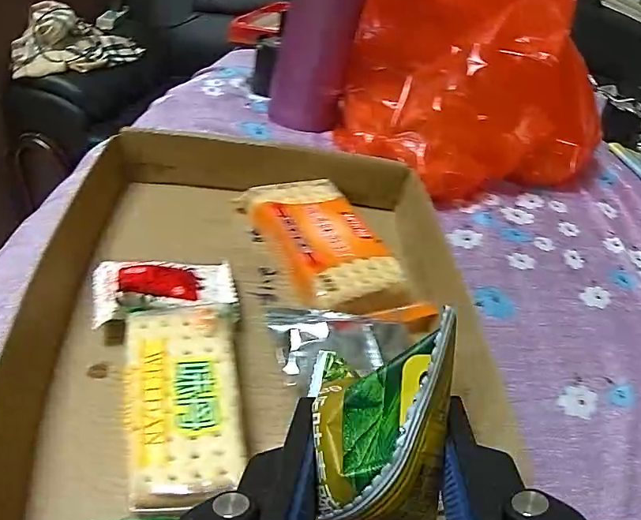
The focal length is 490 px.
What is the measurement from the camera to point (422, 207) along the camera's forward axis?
0.301 meters

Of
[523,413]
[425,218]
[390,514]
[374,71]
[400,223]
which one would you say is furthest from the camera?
[374,71]

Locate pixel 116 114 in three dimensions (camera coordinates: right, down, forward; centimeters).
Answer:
(-54.8, -38.6, 117.1)

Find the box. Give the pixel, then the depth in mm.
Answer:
[11, 383], 167 mm

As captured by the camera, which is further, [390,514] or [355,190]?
[355,190]

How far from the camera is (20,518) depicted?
14.8 cm

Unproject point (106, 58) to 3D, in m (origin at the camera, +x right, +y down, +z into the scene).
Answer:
(-0.597, -0.549, 1.162)

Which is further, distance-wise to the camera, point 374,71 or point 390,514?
point 374,71

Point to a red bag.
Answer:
[469,44]

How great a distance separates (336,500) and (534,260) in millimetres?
279

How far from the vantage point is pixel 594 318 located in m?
0.287

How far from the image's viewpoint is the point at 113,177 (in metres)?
0.297

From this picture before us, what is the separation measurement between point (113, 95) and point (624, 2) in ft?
5.710

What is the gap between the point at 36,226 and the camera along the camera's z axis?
27.5 centimetres

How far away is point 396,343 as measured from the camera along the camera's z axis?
21.2 centimetres

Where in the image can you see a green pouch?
(382, 423)

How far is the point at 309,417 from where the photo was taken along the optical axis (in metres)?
0.107

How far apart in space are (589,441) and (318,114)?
32.9 cm

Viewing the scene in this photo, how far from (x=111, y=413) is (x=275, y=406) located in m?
0.074

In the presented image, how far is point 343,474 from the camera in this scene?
0.321 ft
